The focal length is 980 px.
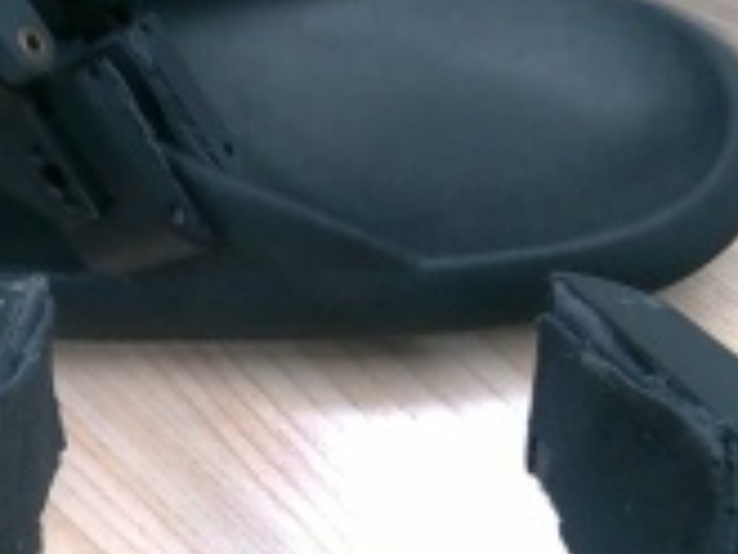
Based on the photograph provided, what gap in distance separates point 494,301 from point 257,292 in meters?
0.04

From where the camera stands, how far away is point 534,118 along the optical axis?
0.21 m

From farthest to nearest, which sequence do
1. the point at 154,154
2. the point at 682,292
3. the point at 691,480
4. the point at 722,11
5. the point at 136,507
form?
the point at 722,11, the point at 682,292, the point at 136,507, the point at 154,154, the point at 691,480

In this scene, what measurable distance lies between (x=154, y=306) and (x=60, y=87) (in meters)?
0.05

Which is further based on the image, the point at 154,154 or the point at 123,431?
the point at 123,431

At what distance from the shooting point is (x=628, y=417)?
8.6 cm

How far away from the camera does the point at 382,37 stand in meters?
0.22

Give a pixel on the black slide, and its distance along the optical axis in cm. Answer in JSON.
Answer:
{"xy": [436, 96], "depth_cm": 21.5}

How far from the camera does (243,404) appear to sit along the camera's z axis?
20.2cm

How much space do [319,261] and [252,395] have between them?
0.131 ft

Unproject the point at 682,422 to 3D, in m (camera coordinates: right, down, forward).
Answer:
(0.023, 0.011, 0.079)

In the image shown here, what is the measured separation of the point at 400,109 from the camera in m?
0.21

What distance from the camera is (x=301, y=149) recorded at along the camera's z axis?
20.8 cm

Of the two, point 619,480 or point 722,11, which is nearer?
point 619,480

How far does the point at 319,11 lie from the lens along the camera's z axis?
0.746 feet

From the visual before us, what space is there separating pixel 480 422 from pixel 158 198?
0.08m

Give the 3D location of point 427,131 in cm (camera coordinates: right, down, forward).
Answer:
(1.1, -3.0, 21.0)

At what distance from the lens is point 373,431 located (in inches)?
7.80
